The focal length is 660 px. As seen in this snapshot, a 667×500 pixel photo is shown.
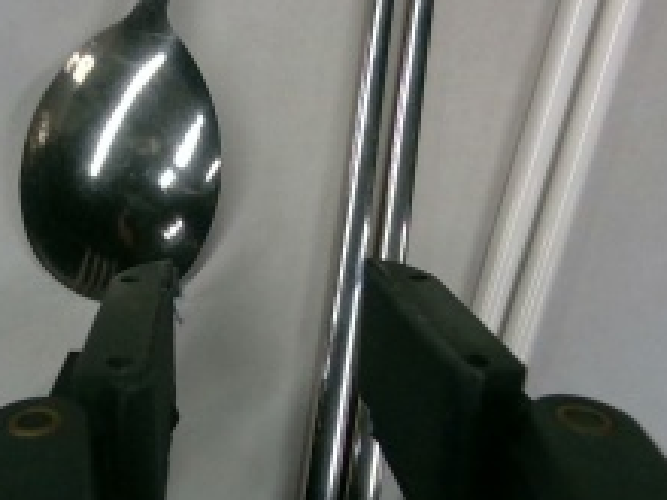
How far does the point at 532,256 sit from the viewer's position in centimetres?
14.4

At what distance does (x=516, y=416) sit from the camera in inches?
2.93

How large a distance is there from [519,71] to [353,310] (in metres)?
0.063

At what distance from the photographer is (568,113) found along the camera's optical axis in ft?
0.492

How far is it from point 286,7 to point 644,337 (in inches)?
3.94

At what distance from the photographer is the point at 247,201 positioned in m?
0.131

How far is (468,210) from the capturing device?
0.142 m

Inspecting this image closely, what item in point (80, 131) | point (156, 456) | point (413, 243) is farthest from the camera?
point (413, 243)

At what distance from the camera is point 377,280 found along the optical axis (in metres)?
0.097

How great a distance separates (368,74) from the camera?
0.141 meters

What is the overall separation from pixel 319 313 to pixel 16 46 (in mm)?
81

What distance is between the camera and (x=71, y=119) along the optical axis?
113 mm

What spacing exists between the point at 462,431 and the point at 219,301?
0.064 metres

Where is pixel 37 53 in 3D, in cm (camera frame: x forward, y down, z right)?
(12.5, -4.0, -5.9)

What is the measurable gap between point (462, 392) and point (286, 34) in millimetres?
91

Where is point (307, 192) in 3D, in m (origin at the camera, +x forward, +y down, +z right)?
(0.134, -0.012, -0.006)

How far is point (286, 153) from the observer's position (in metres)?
0.134

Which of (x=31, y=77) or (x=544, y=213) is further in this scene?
(x=544, y=213)

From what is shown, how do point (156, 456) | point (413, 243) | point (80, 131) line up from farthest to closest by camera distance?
point (413, 243) > point (80, 131) > point (156, 456)

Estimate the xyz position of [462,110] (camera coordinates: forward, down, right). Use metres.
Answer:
(0.145, -0.029, 0.026)

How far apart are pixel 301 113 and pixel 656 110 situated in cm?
7.7

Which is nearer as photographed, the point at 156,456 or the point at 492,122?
the point at 156,456

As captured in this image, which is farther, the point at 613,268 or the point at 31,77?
the point at 613,268
